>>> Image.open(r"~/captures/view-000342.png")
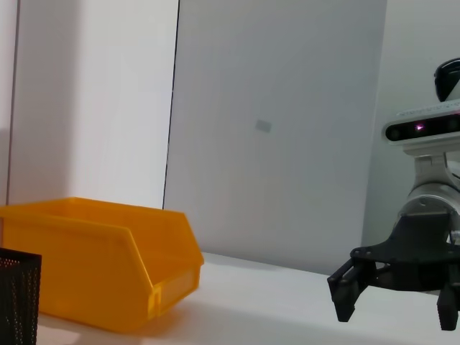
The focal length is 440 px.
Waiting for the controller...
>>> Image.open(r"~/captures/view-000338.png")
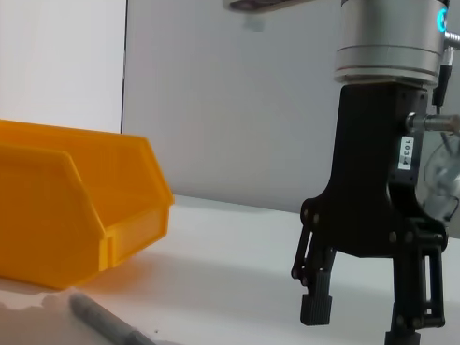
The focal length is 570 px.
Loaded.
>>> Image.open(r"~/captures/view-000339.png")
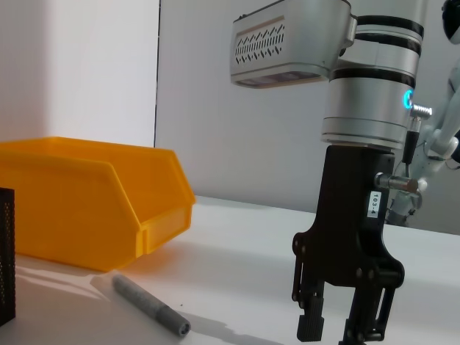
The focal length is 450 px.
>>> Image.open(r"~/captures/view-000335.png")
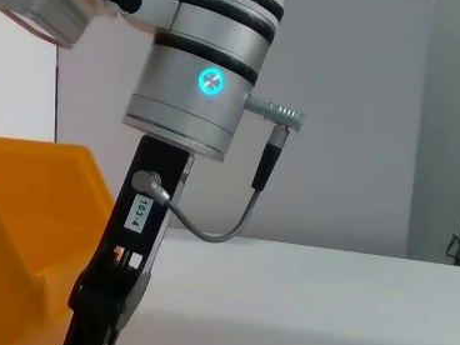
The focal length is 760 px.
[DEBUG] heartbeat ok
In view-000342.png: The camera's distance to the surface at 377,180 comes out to 2.241 meters.
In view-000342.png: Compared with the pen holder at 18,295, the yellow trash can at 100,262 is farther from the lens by 0.120 meters.
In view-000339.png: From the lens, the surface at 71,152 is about 0.596 meters away.
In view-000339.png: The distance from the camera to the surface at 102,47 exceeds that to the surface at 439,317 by 0.270 meters.
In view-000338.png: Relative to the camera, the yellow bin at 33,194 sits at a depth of 0.452 meters.
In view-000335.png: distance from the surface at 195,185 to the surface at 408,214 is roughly 0.228 meters
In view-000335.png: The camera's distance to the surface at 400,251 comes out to 0.810 meters.
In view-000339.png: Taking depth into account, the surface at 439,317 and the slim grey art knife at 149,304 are 0.270 meters apart.
